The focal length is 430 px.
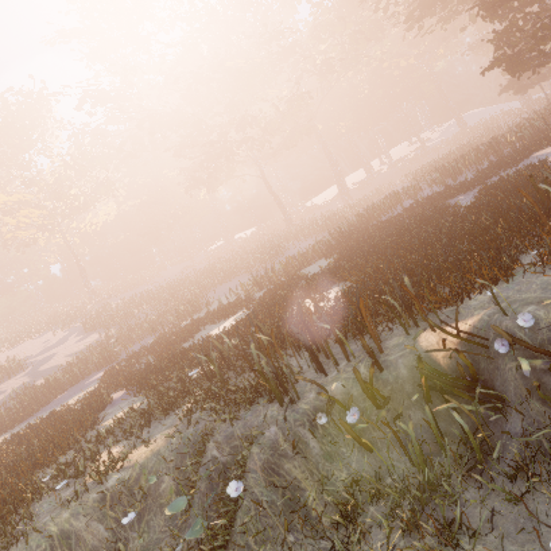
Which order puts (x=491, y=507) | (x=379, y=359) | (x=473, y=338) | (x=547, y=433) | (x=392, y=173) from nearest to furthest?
(x=491, y=507) → (x=547, y=433) → (x=473, y=338) → (x=379, y=359) → (x=392, y=173)

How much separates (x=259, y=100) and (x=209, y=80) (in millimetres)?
6530

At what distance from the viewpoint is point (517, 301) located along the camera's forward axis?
653 centimetres

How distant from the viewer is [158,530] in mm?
8130

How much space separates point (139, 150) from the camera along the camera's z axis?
51421 millimetres

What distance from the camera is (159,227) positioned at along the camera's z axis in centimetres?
5957

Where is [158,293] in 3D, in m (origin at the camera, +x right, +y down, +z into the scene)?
(-11.96, 1.61, 44.02)

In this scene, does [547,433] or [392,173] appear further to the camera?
[392,173]

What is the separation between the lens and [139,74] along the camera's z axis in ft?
210

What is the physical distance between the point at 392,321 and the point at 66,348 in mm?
36941

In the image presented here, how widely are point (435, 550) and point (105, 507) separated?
6.18 meters

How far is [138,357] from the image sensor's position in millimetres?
23594

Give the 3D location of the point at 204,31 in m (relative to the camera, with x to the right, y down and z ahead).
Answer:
(-8.19, -27.99, 46.91)

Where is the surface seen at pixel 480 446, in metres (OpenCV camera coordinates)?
(2.57, 2.12, 5.67)

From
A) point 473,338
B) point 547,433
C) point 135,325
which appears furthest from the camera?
point 135,325

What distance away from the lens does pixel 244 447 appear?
276 inches

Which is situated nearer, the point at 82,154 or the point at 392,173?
the point at 82,154

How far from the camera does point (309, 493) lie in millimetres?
6019

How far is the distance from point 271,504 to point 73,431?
8.73m

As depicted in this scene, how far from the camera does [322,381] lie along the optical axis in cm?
761

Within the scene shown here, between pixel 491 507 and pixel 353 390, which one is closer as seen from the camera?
pixel 491 507

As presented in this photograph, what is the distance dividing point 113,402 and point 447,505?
46.2 feet

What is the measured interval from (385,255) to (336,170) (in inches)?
1679
